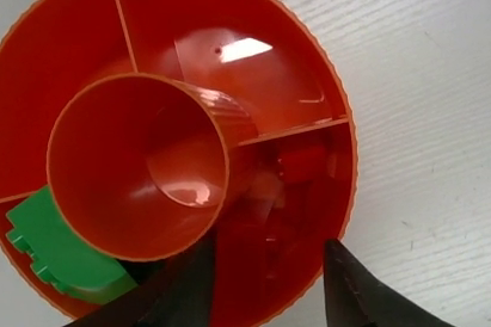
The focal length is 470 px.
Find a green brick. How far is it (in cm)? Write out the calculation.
Pixel: (61, 252)
Opposite edges: (40, 279), (81, 240)
Apparent span = sqrt((81 - 40)^2 + (279 - 240)^2) = 57 px
Physical span ≈ 2.0 cm
Depth = focal length * physical span / apparent span = 470 * 2.0 / 57 = 16.5 cm
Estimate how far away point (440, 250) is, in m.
0.27
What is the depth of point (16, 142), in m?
0.20
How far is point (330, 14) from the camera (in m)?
0.26
